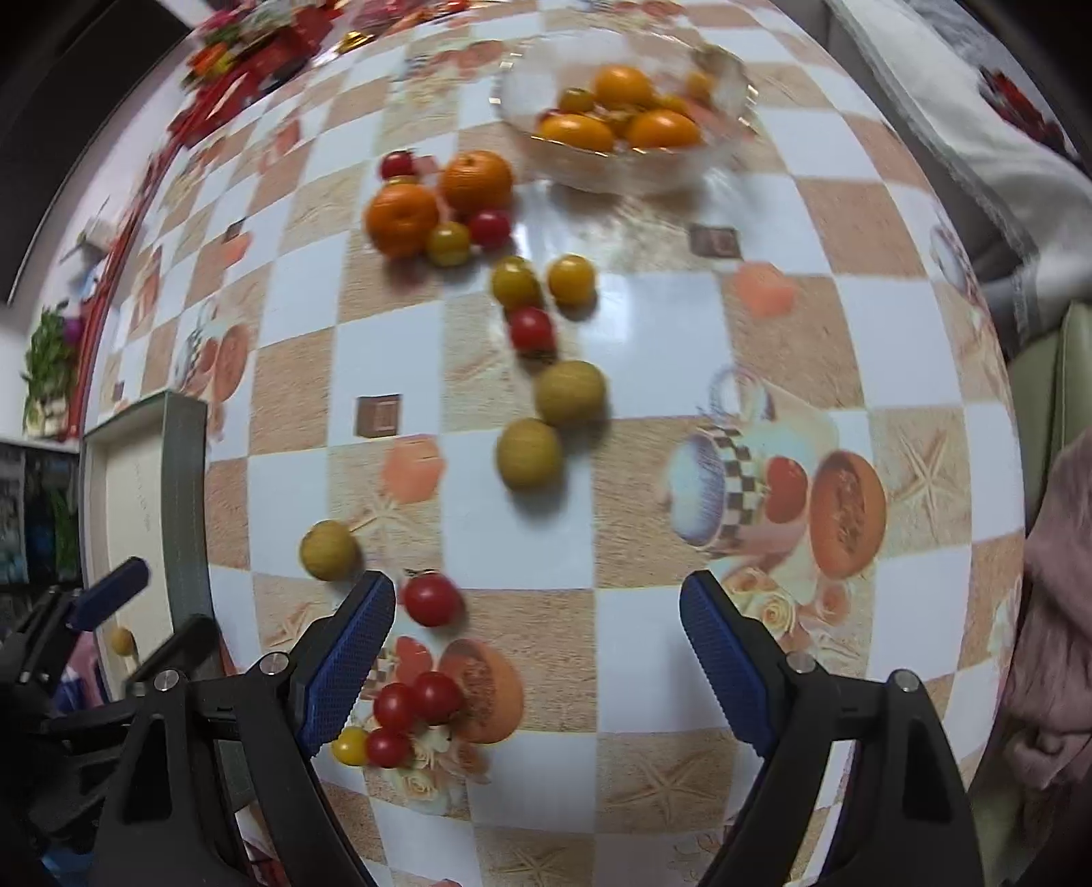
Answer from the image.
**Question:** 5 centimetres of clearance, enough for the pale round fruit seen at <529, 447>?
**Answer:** Yes

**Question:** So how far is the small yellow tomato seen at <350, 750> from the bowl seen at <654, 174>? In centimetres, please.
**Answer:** 29.4 centimetres

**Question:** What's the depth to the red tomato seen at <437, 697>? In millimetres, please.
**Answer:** 150 millimetres

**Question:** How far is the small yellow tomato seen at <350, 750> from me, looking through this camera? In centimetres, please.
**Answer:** 15.6 centimetres

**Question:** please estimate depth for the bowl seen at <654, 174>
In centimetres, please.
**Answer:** 13.6 centimetres

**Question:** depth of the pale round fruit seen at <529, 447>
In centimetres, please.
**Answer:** 14.6 centimetres

